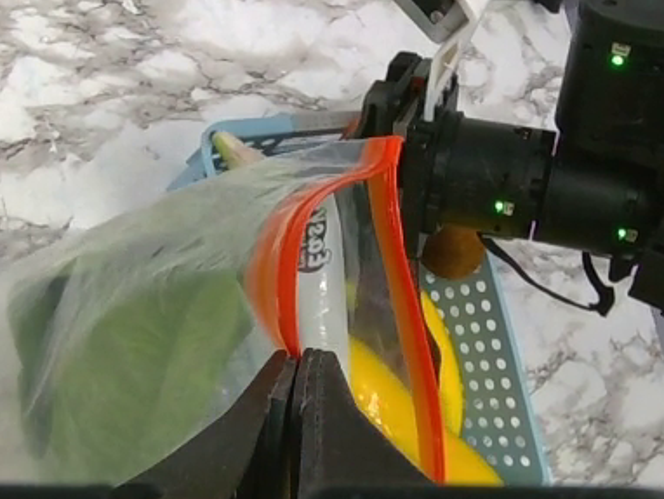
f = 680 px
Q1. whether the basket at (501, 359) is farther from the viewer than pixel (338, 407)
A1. yes

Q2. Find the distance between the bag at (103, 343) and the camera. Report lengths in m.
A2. 0.192 m

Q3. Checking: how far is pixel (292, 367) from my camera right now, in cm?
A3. 13.0 cm

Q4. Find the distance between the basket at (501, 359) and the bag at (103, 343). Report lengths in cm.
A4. 36.6 cm

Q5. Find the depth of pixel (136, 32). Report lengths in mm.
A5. 466 mm

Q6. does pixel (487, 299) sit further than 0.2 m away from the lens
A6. yes

